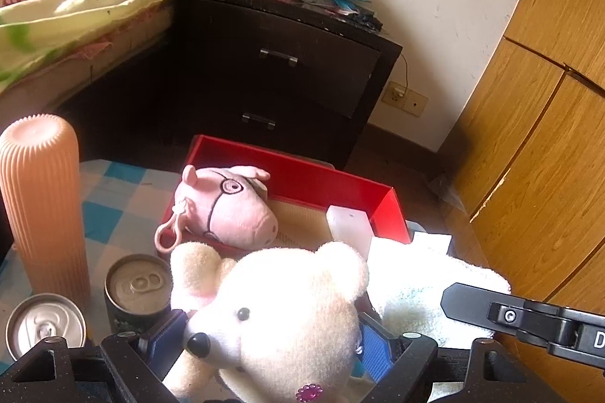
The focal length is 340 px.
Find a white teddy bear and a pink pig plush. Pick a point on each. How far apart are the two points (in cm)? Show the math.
White teddy bear: pixel (295, 319), depth ~ 12.0 cm
Pink pig plush: pixel (227, 206), depth ~ 28.7 cm
Gap across the image ~ 7.3 cm
Depth gap = 28.7 - 12.0 = 16.7 cm
Straight-line distance = sqrt(gap across the image**2 + depth gap**2) = sqrt(7.3**2 + 16.7**2) = 18.2 cm
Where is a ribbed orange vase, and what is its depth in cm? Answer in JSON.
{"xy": [42, 206], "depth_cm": 17.5}
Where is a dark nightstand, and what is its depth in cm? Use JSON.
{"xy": [286, 67], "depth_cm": 74.1}
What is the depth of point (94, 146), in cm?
55.1
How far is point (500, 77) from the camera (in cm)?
86.7
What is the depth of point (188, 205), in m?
0.29
